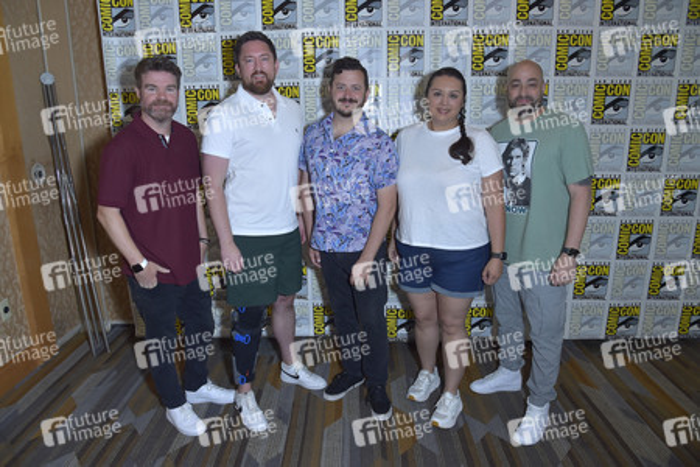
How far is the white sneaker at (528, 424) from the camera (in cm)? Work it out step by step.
Edge pixels: (545, 404), (524, 446)
Actual span parallel to the image plane ~ 22.8 cm
Span in pixels = sqrt((545 - 524)**2 + (446 - 404)**2) = 47 px
Focal length ~ 470 px
Distance = focal length * actual span / span in pixels = 470 * 22.8 / 47 = 228.0 cm
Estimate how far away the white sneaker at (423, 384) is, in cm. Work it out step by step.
Edge pixels: (436, 367), (414, 401)
Actual span parallel to the image plane ~ 22.3 cm
Span in pixels = sqrt((436 - 414)**2 + (401 - 367)**2) = 40 px
Distance = focal length * actual span / span in pixels = 470 * 22.3 / 40 = 262.0 cm
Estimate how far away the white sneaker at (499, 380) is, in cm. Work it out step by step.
Edge pixels: (470, 385), (522, 379)
Actual span parallel to the image plane ~ 29.4 cm
Span in pixels = sqrt((522 - 470)**2 + (385 - 379)**2) = 52 px
Distance = focal length * actual span / span in pixels = 470 * 29.4 / 52 = 265.7 cm
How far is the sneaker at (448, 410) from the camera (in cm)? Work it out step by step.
Edge pixels: (458, 391), (440, 428)
Actual span parallel to the image plane ~ 21.1 cm
Span in pixels = sqrt((458 - 440)**2 + (428 - 391)**2) = 41 px
Distance = focal length * actual span / span in pixels = 470 * 21.1 / 41 = 241.9 cm
